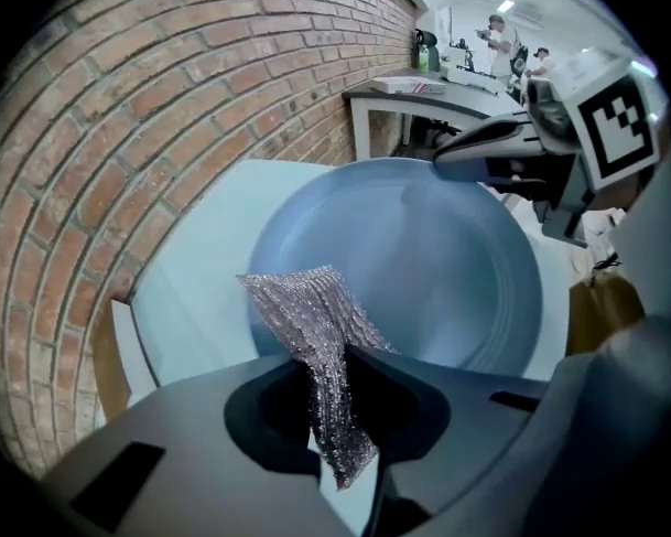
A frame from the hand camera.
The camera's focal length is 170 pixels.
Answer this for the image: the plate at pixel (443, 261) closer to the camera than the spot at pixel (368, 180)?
Yep.
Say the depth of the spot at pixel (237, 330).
~15.6cm.
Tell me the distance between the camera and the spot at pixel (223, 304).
~17.1cm.
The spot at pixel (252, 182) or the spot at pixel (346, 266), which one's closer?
The spot at pixel (346, 266).
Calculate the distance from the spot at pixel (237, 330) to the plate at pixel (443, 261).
~21.6cm.
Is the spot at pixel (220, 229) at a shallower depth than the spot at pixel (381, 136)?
Yep.
